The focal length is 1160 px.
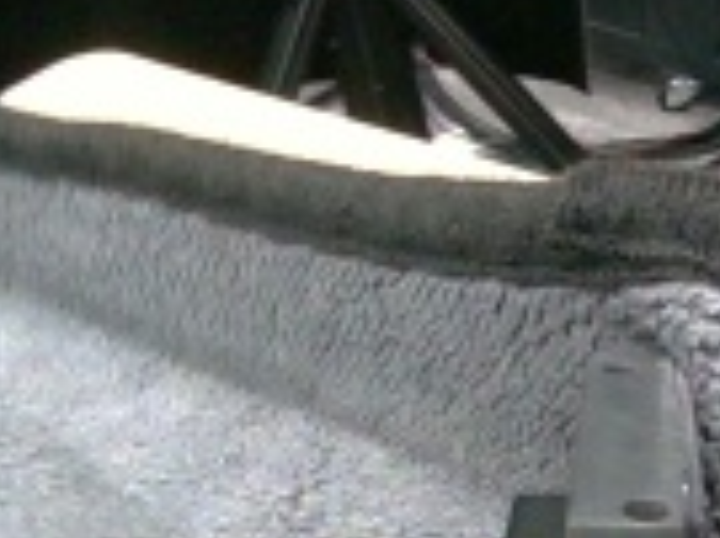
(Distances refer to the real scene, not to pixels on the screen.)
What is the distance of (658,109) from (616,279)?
1.590 m

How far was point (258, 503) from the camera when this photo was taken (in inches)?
5.01

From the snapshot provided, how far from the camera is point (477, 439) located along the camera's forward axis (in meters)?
0.110

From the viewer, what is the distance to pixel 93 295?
0.567ft

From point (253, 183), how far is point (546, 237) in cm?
5.2

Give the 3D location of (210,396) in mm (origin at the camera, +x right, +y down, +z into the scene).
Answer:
(-17, 16, 151)

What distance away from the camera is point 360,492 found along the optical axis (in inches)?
4.75

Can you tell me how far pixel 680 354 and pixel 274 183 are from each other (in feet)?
0.200

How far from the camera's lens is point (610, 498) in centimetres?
7.5

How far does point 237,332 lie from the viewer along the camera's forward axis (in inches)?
5.91

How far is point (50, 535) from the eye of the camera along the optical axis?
123mm

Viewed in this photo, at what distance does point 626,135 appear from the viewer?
1585mm

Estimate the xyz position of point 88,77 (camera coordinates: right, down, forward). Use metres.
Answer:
(-0.120, -0.087, 0.602)

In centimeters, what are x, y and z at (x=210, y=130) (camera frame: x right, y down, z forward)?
(-5.9, -5.8, 53.8)

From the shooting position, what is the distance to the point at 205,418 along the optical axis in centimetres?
14.7

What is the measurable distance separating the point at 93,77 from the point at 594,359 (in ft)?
1.745

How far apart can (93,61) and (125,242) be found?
467mm
